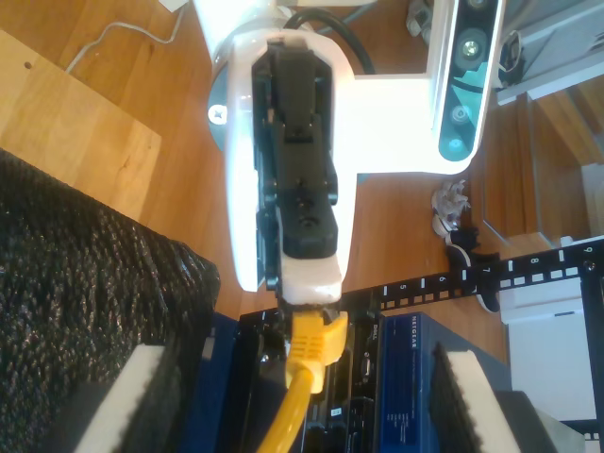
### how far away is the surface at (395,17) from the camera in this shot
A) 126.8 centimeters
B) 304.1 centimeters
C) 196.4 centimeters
B) 304.1 centimeters

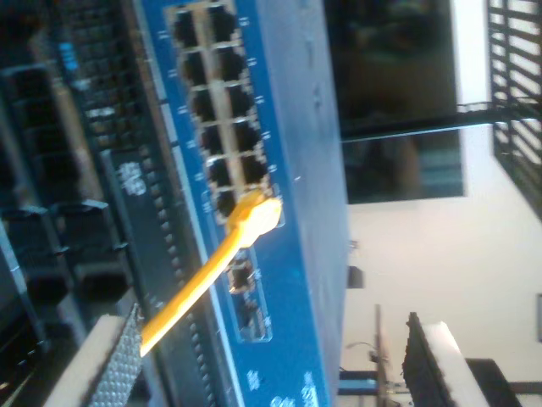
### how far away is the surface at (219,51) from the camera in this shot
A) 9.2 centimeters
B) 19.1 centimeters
B) 19.1 centimeters

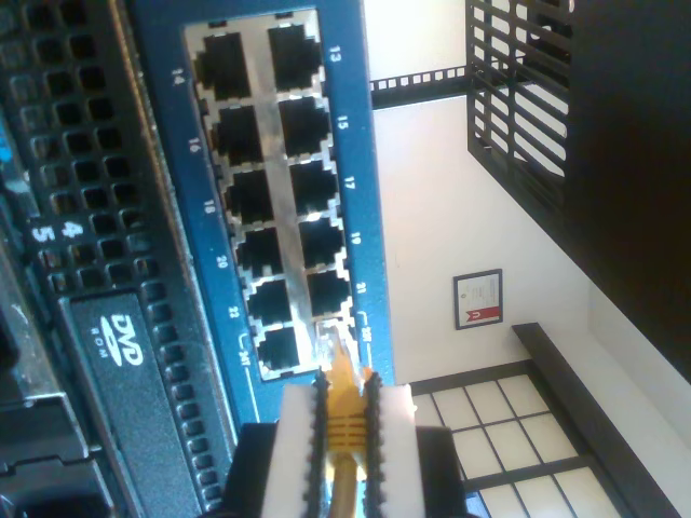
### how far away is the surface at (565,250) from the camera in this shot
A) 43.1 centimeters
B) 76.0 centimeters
A) 43.1 centimeters

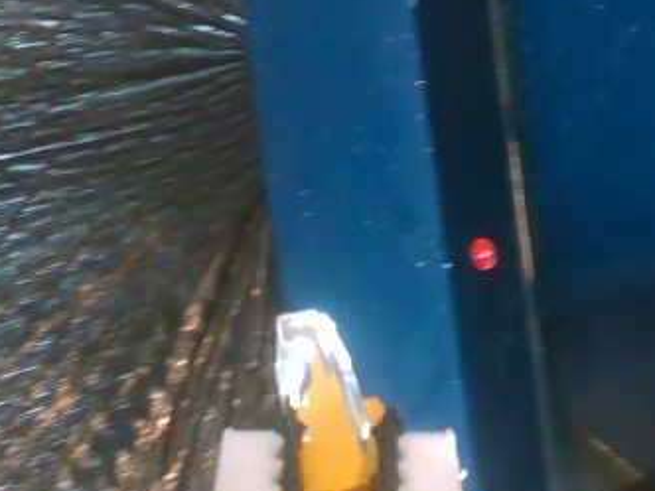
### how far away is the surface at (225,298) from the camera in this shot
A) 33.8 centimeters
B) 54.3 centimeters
A) 33.8 centimeters

